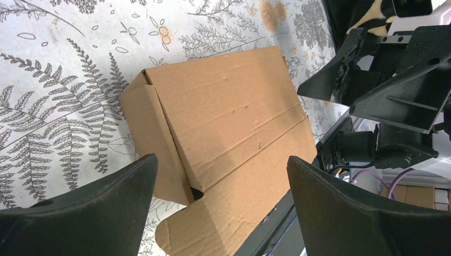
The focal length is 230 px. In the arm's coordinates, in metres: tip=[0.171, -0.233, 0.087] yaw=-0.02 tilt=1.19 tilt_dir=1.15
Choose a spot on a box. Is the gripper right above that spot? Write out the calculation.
Box: pixel (215, 116)
Where the gripper would land: (204, 159)
Offset right in the picture ≈ 0.012 m
Offset up in the picture ≈ 0.034 m
Picture right, in the arm's axes = (cos(yaw), sin(yaw)) = (cos(-0.02), sin(-0.02)) = (1.000, -0.020)
Picture up, in the arm's axes = (-sin(yaw), cos(yaw)) = (0.020, 1.000)
Move = offset right × picture right + offset up × picture up = 0.012 × (1.000, -0.020) + 0.034 × (0.020, 1.000) = (0.013, 0.034) m
Target = tip + move = (0.171, -0.233) + (0.013, 0.034) = (0.184, -0.199) m
Length of the move = √(0.013² + 0.034²) = 0.036 m
Lined up (within 0.02 m)? 0.036 ≥ 0.02, so no
